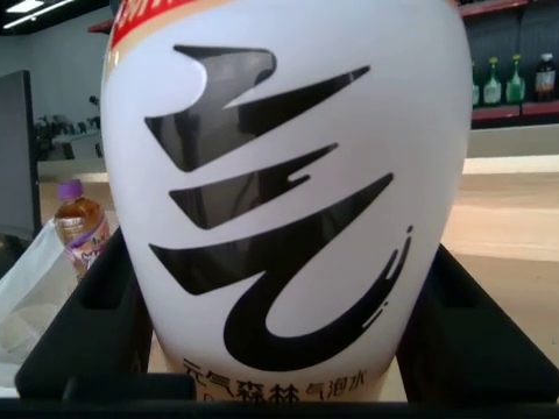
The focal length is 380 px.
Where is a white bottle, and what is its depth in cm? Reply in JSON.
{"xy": [284, 135], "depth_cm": 5.5}
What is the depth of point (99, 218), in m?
0.499
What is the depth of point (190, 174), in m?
0.059
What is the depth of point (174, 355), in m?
0.084
